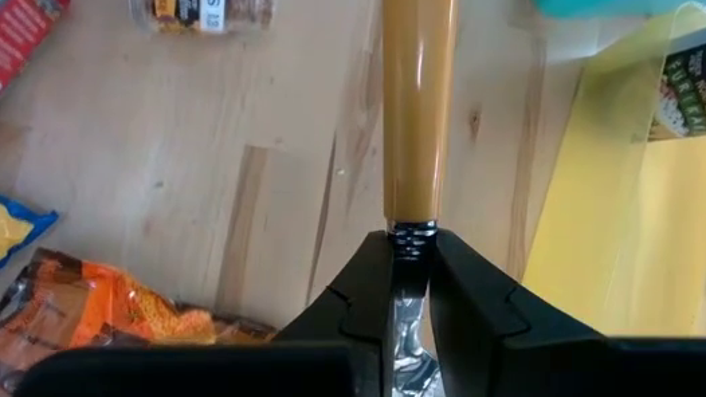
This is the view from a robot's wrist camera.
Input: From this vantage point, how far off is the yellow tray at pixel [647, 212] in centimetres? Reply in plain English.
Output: 30.6 cm.
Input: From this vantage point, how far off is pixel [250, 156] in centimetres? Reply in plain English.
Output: 21.8 cm.
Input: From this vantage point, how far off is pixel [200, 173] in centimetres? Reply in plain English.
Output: 21.0 cm.
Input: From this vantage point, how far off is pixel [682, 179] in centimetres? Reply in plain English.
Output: 31.9 cm.
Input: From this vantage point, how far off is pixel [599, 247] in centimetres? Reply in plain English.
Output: 23.4 cm.
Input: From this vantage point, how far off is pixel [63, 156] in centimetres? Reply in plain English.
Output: 19.3 cm.
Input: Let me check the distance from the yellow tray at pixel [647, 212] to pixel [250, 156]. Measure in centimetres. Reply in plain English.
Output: It comes to 28.2 cm.
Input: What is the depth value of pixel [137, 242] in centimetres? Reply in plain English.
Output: Its depth is about 20.2 cm.
